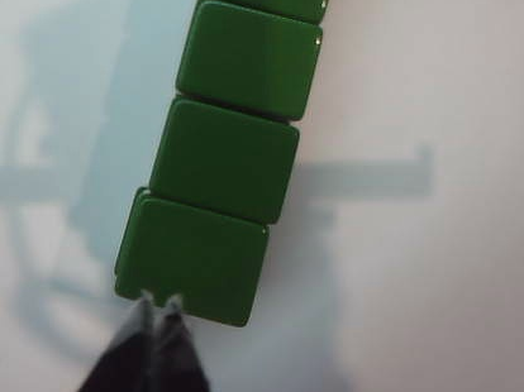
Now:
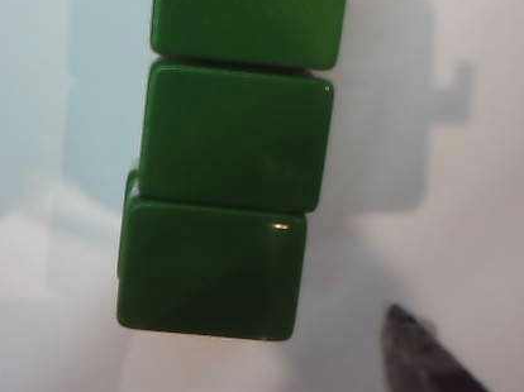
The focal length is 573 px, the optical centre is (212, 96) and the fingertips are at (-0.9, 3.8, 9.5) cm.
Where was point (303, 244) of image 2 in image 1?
[263, 250]
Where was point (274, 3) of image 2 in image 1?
[265, 68]
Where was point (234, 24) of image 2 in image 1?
[236, 78]
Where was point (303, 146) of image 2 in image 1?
[272, 172]
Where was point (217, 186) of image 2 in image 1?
[207, 193]
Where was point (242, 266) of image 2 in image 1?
[216, 258]
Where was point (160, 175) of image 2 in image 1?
[166, 179]
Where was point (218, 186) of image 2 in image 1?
[207, 193]
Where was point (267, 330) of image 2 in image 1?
[231, 313]
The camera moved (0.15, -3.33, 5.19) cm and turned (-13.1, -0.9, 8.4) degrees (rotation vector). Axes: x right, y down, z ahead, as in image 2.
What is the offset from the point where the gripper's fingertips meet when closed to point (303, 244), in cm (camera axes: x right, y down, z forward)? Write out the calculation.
In image 1: (263, 250)
Lens distortion: small
Without the rotation = (263, 250) rotated by (13.1, 0.9, -8.4) degrees = (282, 107)
Parallax in y = 107 - 244 = -137 px
Pixels from centre = 107 - 96 = 11 px
Depth = (focal length × move down - pixels from centre × move ahead) / parallax = (573 × (-3.33) - 11 × 5.19) / (-137) = (-1908.09 - 57.09) / (-137) = -1965.18 / (-137) = 14.3 cm
Right of the camera = (x - centre x) × depth / focal length = (303 - 212) × 14.3 / 573 = 2.3 cm
Down from the camera = (y - centre y) × depth / focal length = (244 - 96) × 14.3 / 573 = 3.7 cm
From the fingertips = (right, down, depth) - fingertips = (2.3, 3.7, 14.3) - (-0.9, 3.8, 9.5) = (3.2, -0.1, 4.8) cm
Between the fingers? no
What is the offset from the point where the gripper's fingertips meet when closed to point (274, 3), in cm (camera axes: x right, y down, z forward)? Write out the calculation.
In image 1: (265, 68)
Lens distortion: small
Without the rotation = (265, 68) rotated by (13.1, 0.9, -8.4) degrees = (262, -75)
Parallax in y = -75 - 3 = -78 px
Pixels from centre = -75 - 96 = -171 px
Depth = (focal length × move down - pixels from centre × move ahead) / parallax = (573 × (-3.33) - (-171) × 5.19) / (-78) = (-1908.09 - (-887.49)) / (-78) = -1020.6 / (-78) = 13.1 cm
Right of the camera = (x - centre x) × depth / focal length = (274 - 212) × 13.1 / 573 = 1.4 cm
Down from the camera = (y - centre y) × depth / focal length = (3 - 96) × 13.1 / 573 = -2.1 cm
From the fingertips = (right, down, depth) - fingertips = (1.4, -2.1, 13.1) - (-0.9, 3.8, 9.5) = (2.3, -5.9, 3.6) cm
Between the fingers? no
